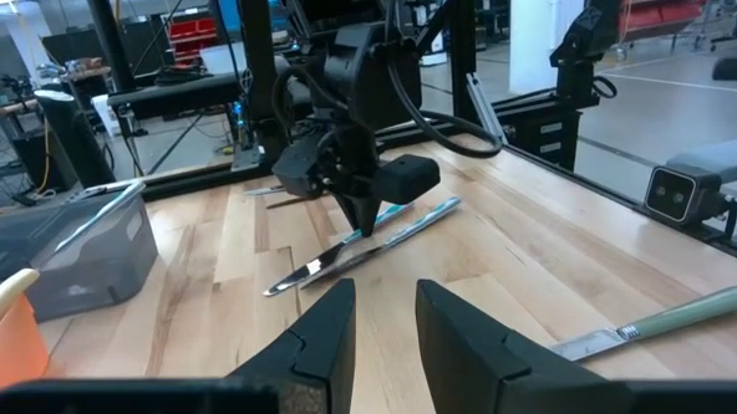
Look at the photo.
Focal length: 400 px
Looking at the gripper, is the grey bin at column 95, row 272 off to its left or its right? left
how far from the knife at column 721, row 302 are the gripper tips right now
Answer in inches. Number only. 12.2
Along the gripper's pointing direction, would the grey bin lie beyond a 25 inches advance? no
